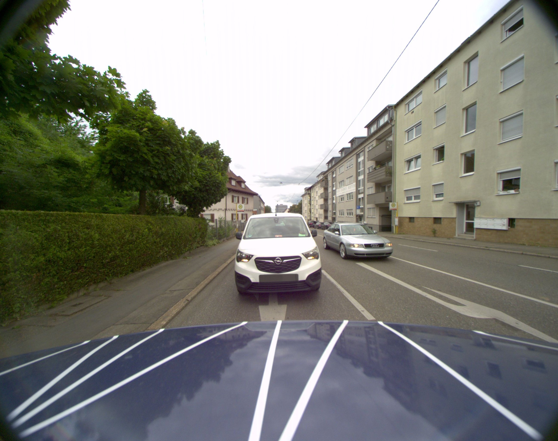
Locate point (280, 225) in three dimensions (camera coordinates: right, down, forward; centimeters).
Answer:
(2, 8, 509)

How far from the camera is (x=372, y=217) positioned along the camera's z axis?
26133 mm

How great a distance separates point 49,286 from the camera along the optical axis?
3.22 m

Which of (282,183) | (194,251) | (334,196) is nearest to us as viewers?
(194,251)

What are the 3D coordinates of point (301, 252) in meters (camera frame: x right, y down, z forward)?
(0.41, 0.58, 3.78)

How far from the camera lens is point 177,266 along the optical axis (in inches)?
275

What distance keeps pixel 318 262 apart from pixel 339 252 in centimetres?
424

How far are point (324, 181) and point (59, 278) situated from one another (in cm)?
4647

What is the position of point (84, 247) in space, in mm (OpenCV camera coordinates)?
(-3767, 485, 3780)

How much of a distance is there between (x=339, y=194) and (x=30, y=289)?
130 ft

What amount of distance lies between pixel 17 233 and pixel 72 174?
7299 millimetres

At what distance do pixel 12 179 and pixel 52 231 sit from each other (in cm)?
704

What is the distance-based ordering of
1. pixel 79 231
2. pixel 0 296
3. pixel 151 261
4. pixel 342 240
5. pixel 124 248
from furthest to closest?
pixel 342 240 → pixel 151 261 → pixel 124 248 → pixel 79 231 → pixel 0 296

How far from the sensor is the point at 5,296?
2.71 m

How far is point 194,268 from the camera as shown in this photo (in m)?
6.69

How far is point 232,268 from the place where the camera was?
380 centimetres

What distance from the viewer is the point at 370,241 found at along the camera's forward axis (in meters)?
7.60

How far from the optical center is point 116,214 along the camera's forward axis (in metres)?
8.99

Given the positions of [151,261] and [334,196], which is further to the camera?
[334,196]

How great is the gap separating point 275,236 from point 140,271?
3968mm

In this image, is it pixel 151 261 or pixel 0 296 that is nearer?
pixel 0 296

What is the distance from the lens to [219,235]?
13.9 m

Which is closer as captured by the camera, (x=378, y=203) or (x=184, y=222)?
(x=184, y=222)
